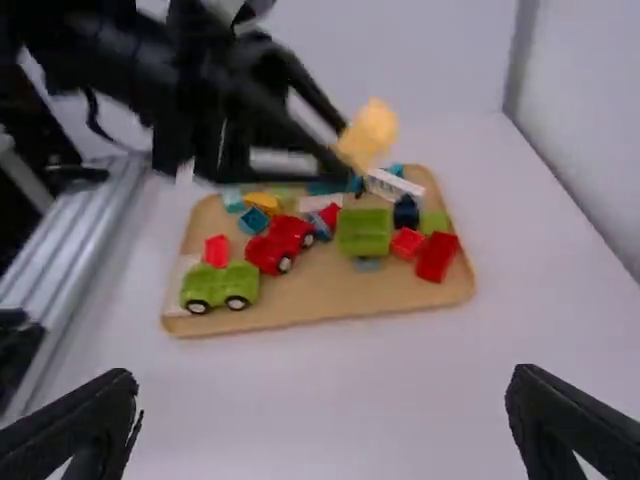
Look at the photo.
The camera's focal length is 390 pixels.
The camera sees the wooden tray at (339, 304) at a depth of 0.463 meters.
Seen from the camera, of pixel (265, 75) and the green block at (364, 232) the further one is the green block at (364, 232).
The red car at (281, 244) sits 0.510 meters from the camera.
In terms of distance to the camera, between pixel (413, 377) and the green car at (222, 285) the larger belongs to the green car at (222, 285).
